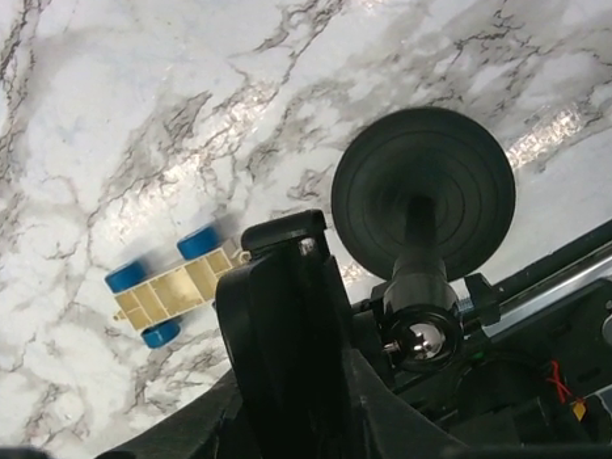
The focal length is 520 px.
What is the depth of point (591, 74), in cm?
28.5
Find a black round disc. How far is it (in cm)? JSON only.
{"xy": [433, 152], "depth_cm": 29.8}
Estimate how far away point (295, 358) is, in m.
0.140
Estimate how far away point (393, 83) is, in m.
0.303
